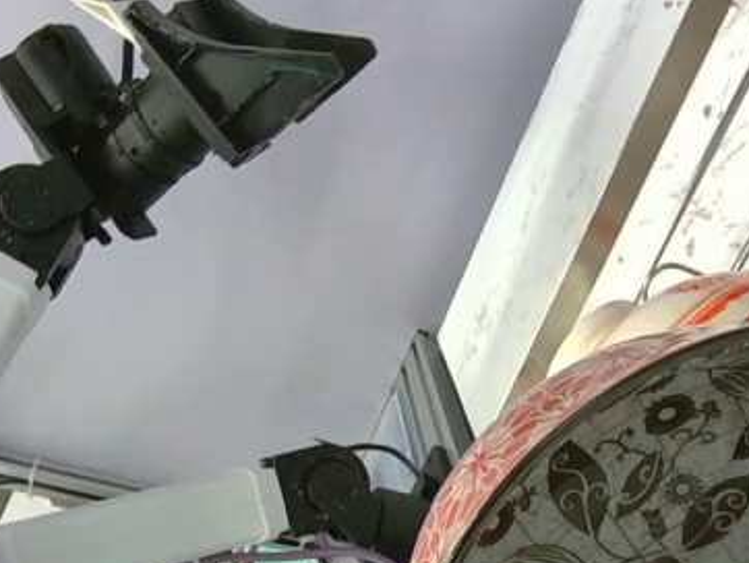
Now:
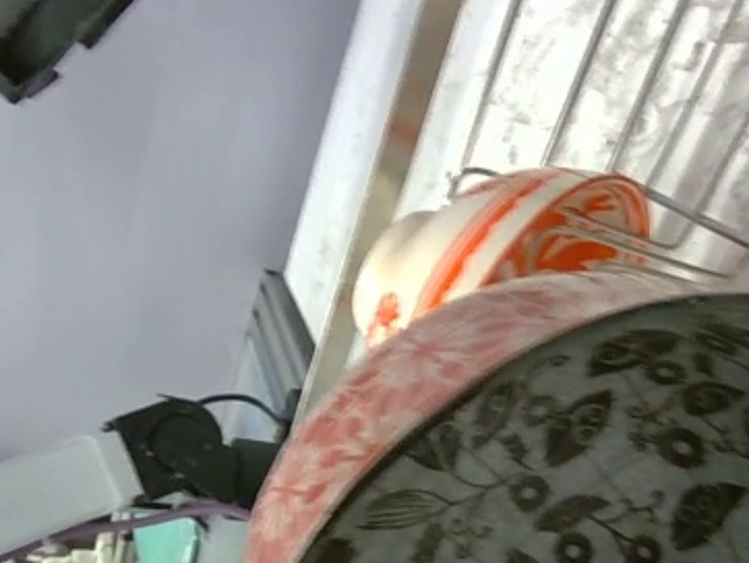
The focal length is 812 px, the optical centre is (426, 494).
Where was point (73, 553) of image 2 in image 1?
out of view
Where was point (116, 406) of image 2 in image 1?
[266, 446]
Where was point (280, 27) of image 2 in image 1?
[463, 110]
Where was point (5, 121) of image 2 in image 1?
[206, 178]
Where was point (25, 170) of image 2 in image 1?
[216, 222]
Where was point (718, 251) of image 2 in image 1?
out of view
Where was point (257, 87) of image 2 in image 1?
[434, 162]
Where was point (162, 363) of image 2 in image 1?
[310, 408]
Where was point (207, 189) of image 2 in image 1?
[375, 251]
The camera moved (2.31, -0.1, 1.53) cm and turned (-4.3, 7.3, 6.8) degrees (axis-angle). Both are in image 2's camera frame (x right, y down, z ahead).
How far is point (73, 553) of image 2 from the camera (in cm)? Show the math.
Match in image 1: out of view, so can't triangulate
Depth ~ 142.1 cm
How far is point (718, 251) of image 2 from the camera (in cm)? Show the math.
Match in image 1: out of view, so can't triangulate
Depth ~ 28.9 cm
